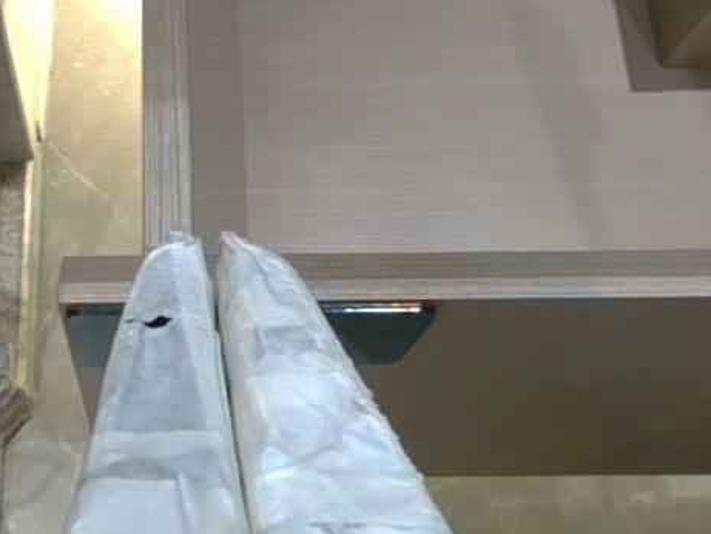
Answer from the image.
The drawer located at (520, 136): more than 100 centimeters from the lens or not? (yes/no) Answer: no
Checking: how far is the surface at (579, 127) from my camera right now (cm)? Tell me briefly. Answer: 52.2 centimeters from the camera.
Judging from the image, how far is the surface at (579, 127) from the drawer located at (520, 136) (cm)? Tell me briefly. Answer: About 3.0 centimeters.
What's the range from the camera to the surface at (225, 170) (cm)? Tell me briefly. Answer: 47.1 centimeters, roughly.
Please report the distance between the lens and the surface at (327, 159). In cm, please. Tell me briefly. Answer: Around 48.6 centimeters.
